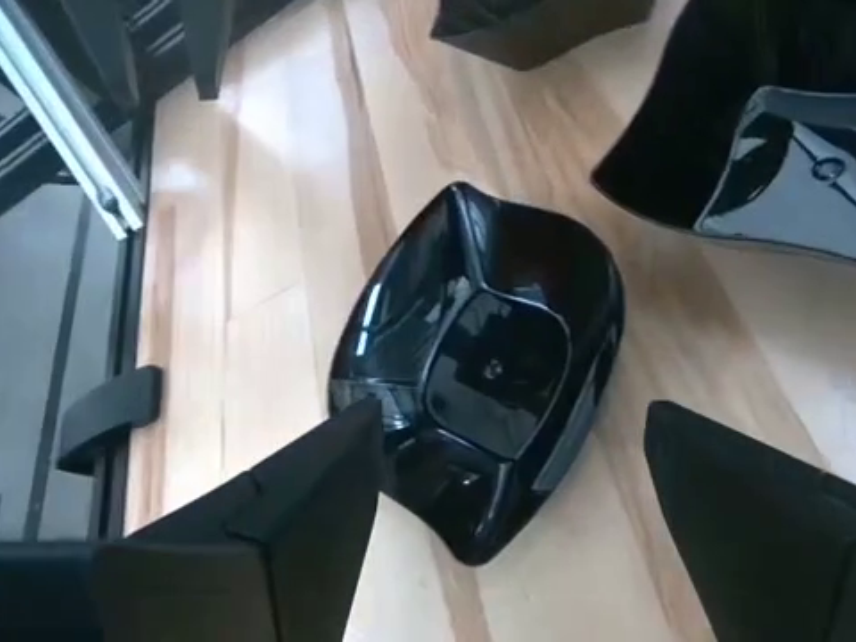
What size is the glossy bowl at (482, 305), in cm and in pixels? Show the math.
Physical size ~ 8.8 cm
Edge pixels: (389, 493), (572, 219)
Size in pixels = sqrt((572 - 389)**2 + (493 - 219)**2) = 329 px
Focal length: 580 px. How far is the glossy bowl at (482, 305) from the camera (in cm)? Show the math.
Distance from the camera = focal length * physical size / size in pixels = 580 * 8.8 / 329 = 15.5 cm
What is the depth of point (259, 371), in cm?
23.1
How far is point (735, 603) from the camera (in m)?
0.078
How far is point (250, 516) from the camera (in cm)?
6.3
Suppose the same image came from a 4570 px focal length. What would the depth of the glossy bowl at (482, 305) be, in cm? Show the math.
Distance from the camera = focal length * physical size / size in pixels = 4570 * 8.8 / 329 = 122.2 cm
